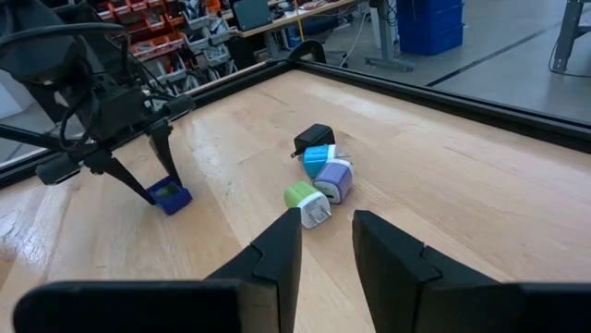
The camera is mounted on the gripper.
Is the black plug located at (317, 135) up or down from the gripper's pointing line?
Down.
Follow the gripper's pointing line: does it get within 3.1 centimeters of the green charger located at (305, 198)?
Nope.
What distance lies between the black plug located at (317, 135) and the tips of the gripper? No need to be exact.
About 0.25 meters.
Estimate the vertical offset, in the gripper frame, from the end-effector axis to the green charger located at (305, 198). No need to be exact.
0.06 meters down.
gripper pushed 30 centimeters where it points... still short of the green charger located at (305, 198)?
Nope.
